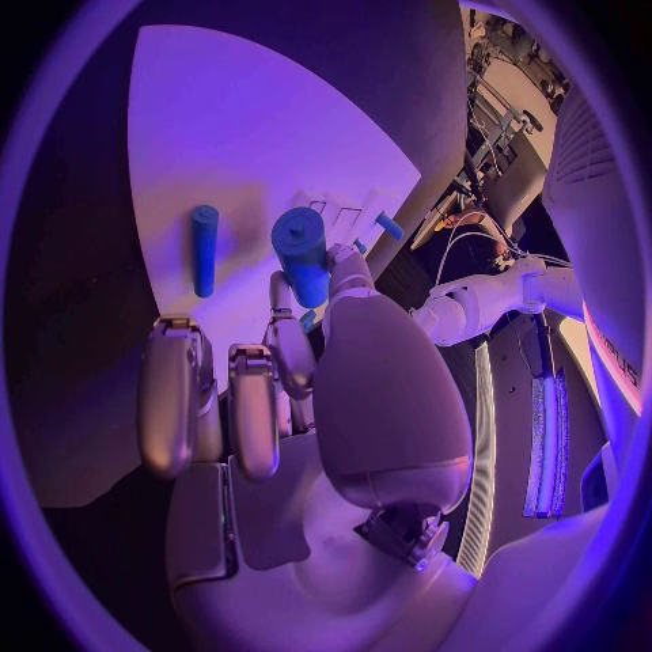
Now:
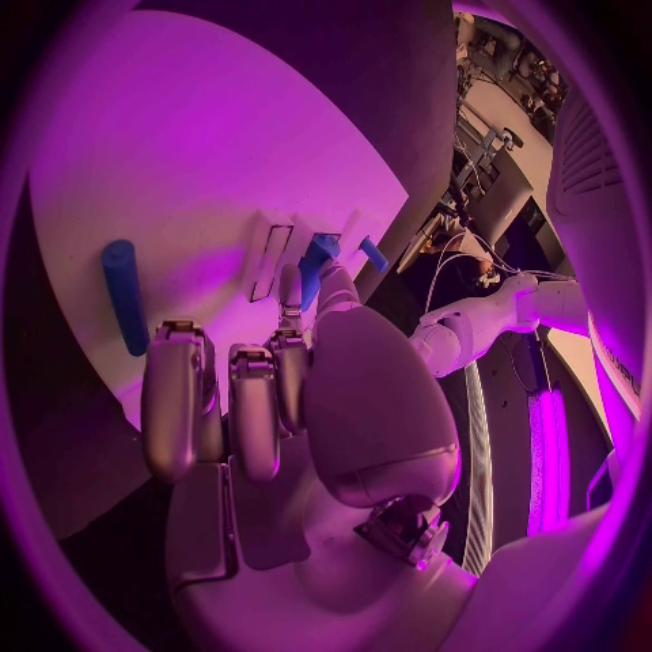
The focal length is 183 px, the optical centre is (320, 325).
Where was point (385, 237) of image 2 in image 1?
[399, 211]
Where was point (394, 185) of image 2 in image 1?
[407, 166]
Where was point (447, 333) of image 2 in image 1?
[454, 305]
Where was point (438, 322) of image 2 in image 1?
[446, 295]
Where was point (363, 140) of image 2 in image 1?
[381, 133]
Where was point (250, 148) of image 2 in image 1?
[299, 144]
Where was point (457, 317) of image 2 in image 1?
[464, 291]
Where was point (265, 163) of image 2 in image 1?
[308, 154]
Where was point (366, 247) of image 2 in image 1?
[382, 221]
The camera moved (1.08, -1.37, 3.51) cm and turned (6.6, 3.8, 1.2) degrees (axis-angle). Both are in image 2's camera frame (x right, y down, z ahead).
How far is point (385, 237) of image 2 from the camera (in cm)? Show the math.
Same point in image 1: (399, 211)
Lens distortion: too large to triangulate
Depth ~ 32.6 cm
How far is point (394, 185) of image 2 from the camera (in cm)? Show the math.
Same point in image 1: (407, 166)
Lens distortion: too large to triangulate
Depth ~ 19.5 cm
